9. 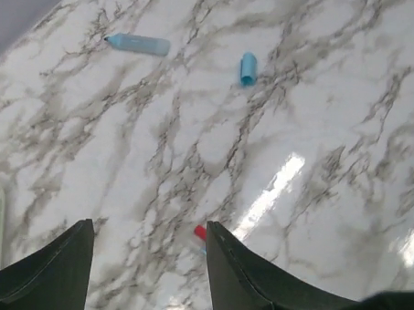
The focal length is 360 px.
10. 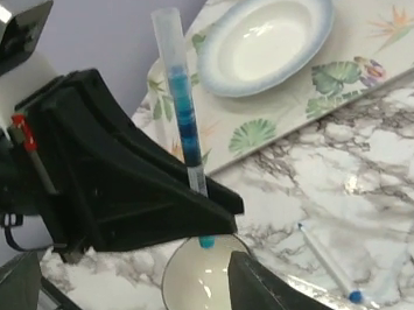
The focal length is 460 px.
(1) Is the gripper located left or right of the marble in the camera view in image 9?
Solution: left
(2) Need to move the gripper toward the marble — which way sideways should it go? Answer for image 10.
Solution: right
